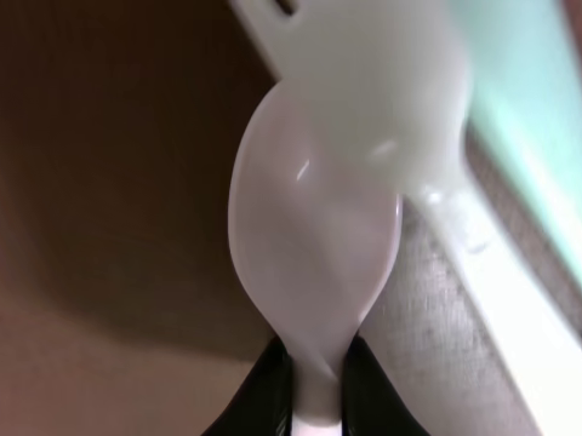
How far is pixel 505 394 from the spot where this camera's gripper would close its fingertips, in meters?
0.055

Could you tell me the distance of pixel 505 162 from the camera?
70 mm

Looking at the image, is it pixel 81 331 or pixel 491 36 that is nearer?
pixel 491 36

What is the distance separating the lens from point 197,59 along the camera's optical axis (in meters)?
0.070

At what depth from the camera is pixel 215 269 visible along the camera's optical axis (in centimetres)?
8.8

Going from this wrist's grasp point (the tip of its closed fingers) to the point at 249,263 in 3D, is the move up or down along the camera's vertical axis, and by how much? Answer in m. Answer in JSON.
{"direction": "up", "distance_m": 0.025}

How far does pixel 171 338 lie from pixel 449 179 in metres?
0.073

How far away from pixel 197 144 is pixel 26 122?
32 millimetres

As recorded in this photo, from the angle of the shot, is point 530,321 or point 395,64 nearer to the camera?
point 395,64

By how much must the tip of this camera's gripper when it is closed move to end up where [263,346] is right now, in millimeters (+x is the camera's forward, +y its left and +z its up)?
(2, 11, 2)

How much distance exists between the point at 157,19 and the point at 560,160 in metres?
0.075

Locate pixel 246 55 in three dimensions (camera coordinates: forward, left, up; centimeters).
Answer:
(6.8, 0.8, 2.8)

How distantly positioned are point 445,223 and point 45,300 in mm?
91

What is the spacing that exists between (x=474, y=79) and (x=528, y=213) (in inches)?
1.18

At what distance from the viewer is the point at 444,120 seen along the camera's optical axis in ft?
0.221

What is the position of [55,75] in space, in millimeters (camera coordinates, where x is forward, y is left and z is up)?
(72, 42, 26)

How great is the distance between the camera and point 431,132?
0.224 ft

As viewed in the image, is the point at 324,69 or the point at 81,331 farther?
the point at 81,331

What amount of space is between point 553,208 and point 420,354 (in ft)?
0.152

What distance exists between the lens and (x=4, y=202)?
83mm

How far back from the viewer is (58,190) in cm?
8.2

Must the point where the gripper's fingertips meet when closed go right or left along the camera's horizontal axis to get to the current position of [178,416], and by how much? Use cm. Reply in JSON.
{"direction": "left", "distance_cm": 3.5}

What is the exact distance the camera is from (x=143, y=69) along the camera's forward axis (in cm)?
7.1

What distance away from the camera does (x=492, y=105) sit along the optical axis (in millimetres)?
66

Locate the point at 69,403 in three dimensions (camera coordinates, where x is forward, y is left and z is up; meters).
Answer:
(0.108, 0.060, -0.050)
